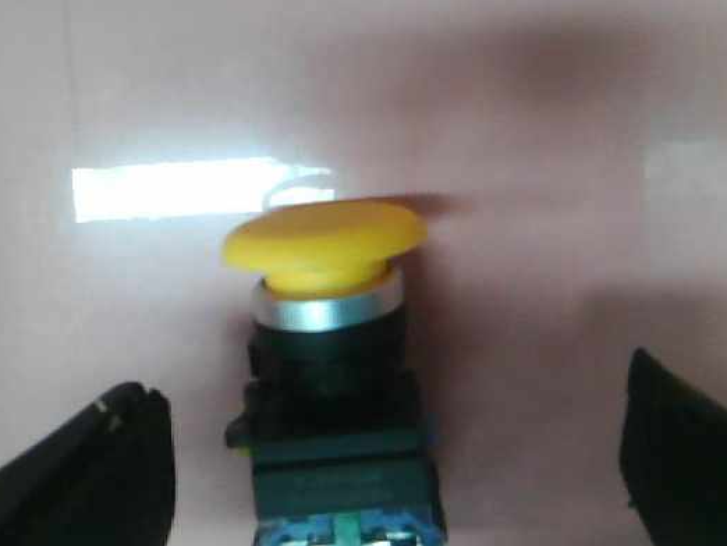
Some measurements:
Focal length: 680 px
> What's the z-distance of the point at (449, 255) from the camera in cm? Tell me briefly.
15.5 centimetres from the camera.
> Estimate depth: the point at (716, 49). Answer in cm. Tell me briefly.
Somewhere near 14.7 centimetres.
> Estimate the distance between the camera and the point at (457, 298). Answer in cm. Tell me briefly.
It's roughly 15.6 centimetres from the lens.
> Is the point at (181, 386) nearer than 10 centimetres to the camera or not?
no
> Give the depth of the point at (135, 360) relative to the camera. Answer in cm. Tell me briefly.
It's about 15.9 centimetres away.
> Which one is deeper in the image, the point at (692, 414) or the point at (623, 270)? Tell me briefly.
That's the point at (623, 270).
